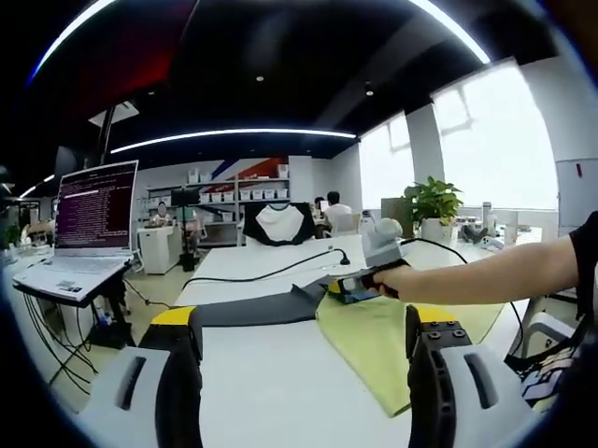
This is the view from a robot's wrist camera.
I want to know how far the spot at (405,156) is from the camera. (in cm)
Roughly 309.6 cm from the viewpoint.
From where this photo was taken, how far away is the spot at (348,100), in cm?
Close to 284.6 cm.
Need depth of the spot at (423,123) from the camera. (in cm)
Close to 246.4 cm.
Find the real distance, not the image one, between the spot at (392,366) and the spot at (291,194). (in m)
I get 5.286 m.
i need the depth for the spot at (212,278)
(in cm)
About 53.7 cm from the camera.
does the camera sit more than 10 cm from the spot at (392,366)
yes
